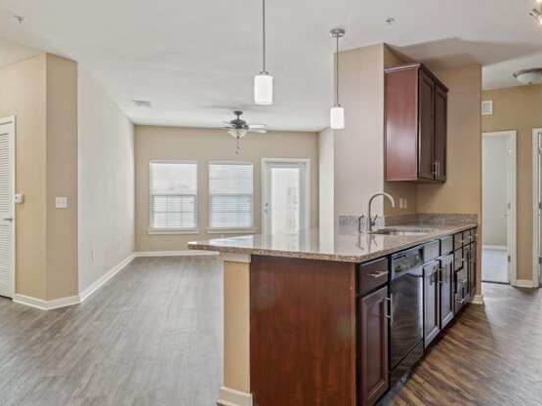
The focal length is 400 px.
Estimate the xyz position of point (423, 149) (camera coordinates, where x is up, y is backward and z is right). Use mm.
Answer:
(515, -3857, 1473)

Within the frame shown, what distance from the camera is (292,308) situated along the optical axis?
2.02 m

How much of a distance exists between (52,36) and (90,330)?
2.78 m

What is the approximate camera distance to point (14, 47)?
4235 millimetres

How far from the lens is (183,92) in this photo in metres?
5.87

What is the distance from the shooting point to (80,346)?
10.4 feet

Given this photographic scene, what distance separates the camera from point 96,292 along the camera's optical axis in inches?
198

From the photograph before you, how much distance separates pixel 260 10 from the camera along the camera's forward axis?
329cm

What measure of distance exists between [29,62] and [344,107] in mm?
3505

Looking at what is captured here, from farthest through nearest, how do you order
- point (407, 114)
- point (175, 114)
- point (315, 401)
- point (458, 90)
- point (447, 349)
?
point (175, 114) → point (458, 90) → point (407, 114) → point (447, 349) → point (315, 401)

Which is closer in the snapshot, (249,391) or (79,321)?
(249,391)

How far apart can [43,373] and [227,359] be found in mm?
1381

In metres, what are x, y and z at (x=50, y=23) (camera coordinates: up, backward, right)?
(1.59, -3.62, -1.96)

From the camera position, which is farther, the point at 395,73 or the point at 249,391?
the point at 395,73

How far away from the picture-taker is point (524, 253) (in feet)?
17.2

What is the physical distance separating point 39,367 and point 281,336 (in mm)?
1863

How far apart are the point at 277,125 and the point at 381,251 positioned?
6650 millimetres

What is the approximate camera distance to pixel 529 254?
5.21m

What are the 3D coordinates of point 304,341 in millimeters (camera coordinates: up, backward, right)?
(-684, -1991, 165)

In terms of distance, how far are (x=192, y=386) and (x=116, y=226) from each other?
181 inches

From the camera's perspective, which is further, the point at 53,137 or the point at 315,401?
the point at 53,137

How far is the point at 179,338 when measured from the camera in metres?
3.35

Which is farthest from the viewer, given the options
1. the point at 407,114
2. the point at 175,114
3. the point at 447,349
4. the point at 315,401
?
the point at 175,114
